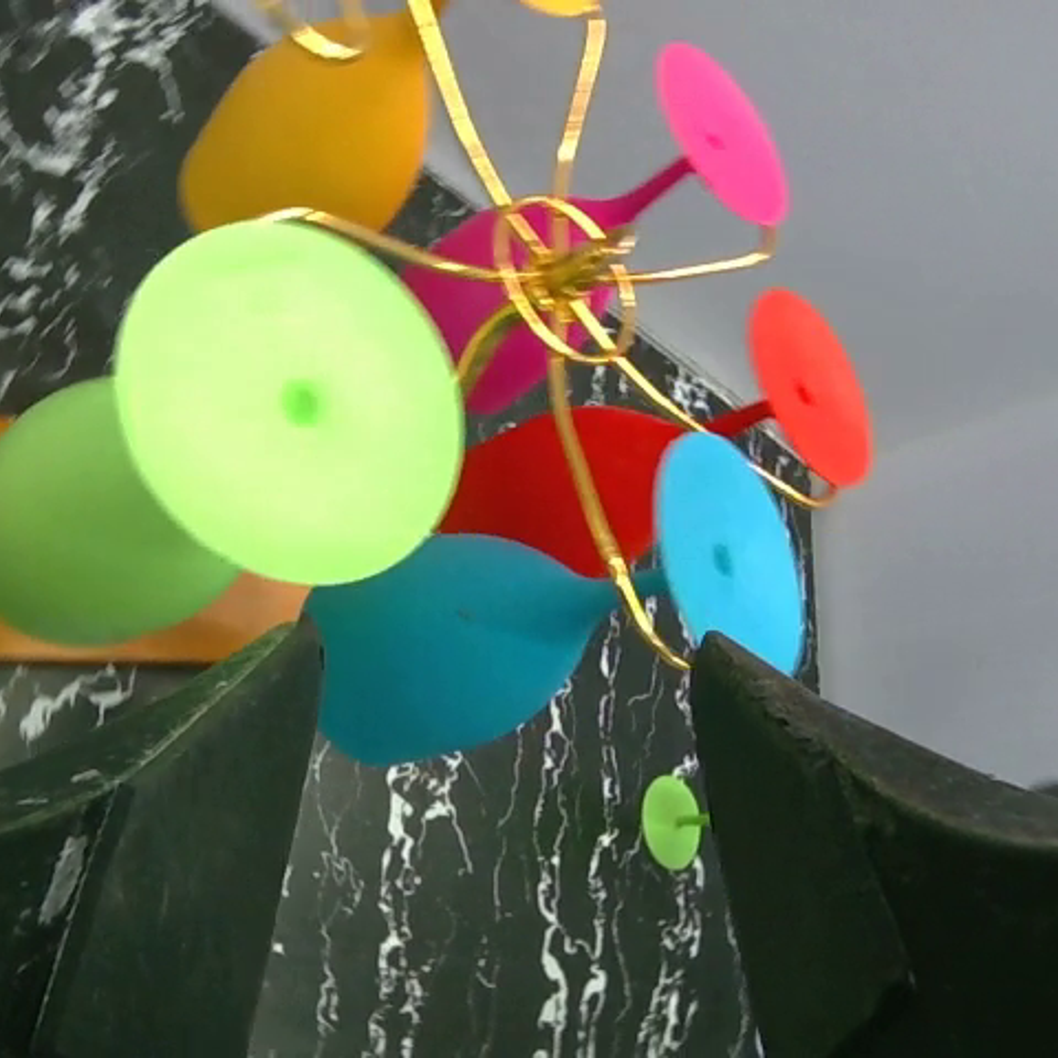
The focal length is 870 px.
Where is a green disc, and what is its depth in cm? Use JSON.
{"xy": [292, 395], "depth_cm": 17.3}
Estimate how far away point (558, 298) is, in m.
0.262
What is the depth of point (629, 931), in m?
0.643
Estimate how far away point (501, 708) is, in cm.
28.6
